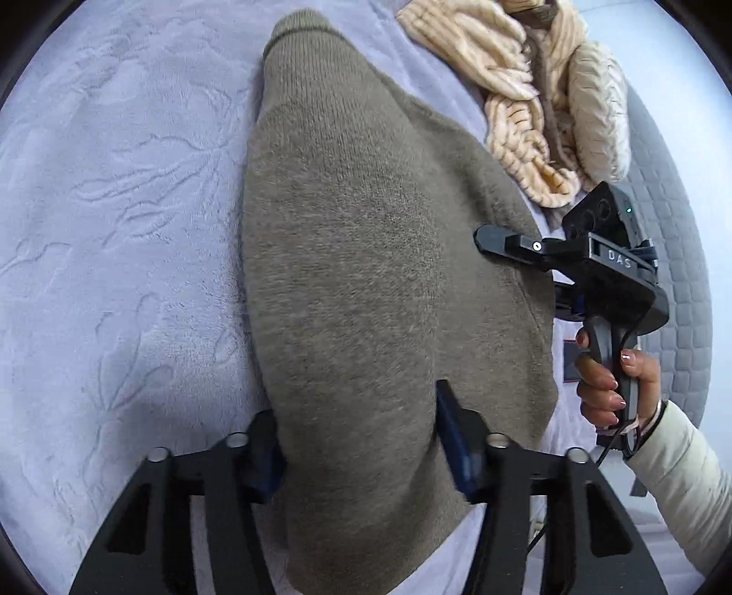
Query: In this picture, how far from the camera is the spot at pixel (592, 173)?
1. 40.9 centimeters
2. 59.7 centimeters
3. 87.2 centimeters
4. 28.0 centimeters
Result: 1
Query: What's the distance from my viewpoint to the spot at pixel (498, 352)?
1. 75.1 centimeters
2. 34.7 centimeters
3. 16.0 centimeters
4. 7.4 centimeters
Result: 3
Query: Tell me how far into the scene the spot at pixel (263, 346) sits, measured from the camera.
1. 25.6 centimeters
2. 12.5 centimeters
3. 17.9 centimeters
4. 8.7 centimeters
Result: 4
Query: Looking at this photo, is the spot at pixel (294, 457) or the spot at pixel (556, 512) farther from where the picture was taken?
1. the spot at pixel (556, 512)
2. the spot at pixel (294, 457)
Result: 2
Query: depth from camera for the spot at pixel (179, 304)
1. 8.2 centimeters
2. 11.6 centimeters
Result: 1
